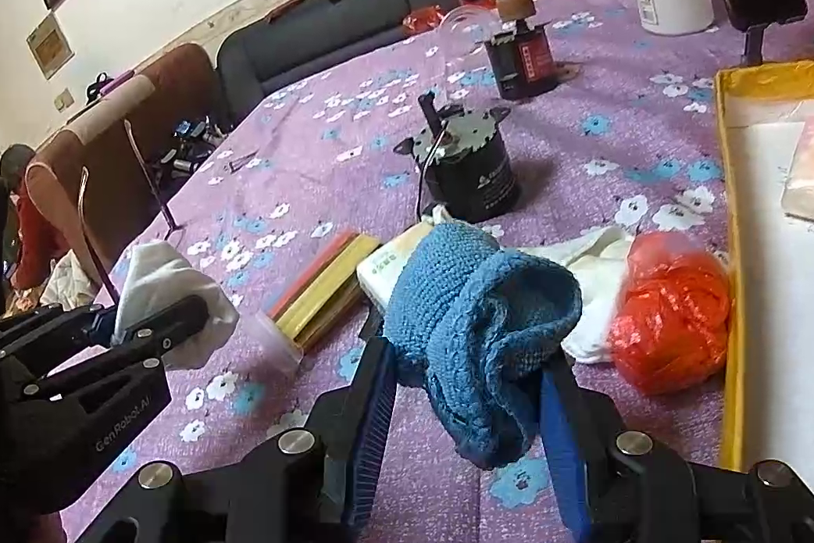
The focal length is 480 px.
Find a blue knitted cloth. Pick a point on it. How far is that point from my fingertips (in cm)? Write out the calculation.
Where the fingertips would meet: pixel (461, 357), depth ≈ 12.9 cm
Blue knitted cloth: pixel (476, 318), depth ≈ 10.6 cm
Forward = object depth − fingertip depth = 10.6 − 12.9 = -2.3 cm
Right of the fingertips ≈ 0.3 cm
Down from the fingertips ≈ -1.6 cm
Straight-line distance = √(forward² + right² + down²) = √((-2.3)² + 0.3² + (-1.6)²) = 2.8 cm
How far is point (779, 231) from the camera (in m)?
0.205
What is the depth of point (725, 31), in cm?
40.2
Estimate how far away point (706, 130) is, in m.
0.294
